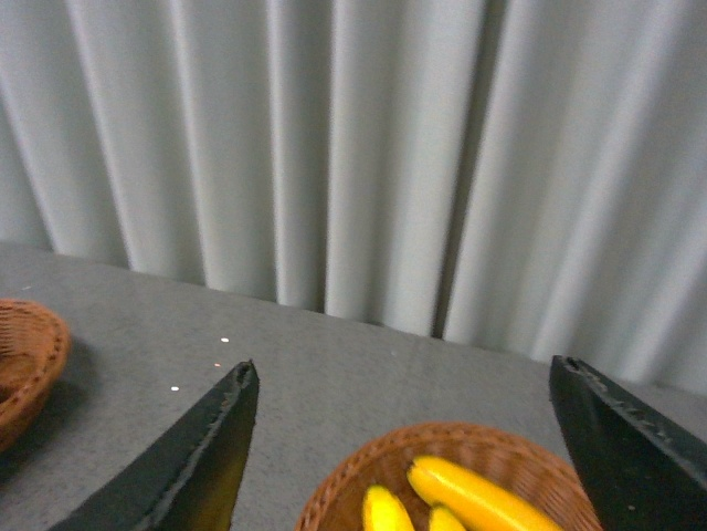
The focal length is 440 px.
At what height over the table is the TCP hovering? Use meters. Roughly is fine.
0.31 m

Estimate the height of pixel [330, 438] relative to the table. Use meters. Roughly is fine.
0.00 m

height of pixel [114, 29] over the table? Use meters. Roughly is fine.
0.35 m

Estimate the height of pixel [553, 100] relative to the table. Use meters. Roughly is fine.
0.31 m

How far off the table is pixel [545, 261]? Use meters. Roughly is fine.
0.13 m

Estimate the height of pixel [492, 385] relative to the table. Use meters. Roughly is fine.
0.00 m

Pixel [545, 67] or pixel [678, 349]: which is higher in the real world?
pixel [545, 67]

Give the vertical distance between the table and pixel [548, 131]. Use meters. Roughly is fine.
0.28 m

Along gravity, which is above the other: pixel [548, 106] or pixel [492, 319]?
pixel [548, 106]

